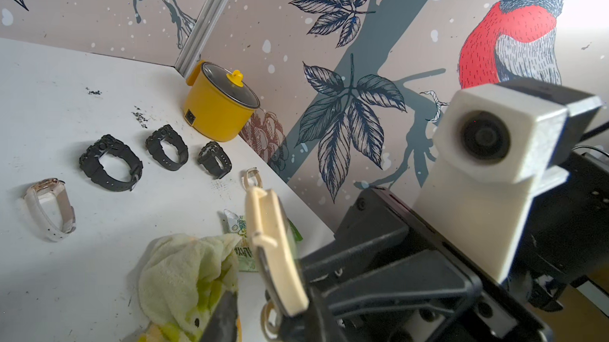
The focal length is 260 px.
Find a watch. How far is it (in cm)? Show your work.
Location: (109, 145)
Edges: (98, 184), (126, 145)
Size in pixels = √((126 − 98)² + (184 − 145)²) = 48 px
Physical size ≈ 7.5 cm
Distance from the camera = focal length × physical size / size in pixels = 260 × 7.5 / 48 = 40.6 cm
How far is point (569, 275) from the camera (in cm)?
14.9
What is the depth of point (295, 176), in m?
0.805
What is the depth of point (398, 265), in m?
0.118
